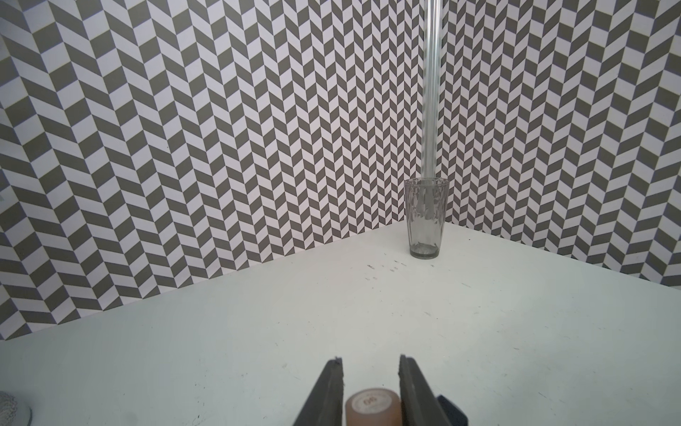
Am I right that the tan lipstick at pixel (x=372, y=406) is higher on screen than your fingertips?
no
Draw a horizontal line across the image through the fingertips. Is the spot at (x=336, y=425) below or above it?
below
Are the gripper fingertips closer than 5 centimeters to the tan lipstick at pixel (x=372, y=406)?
yes
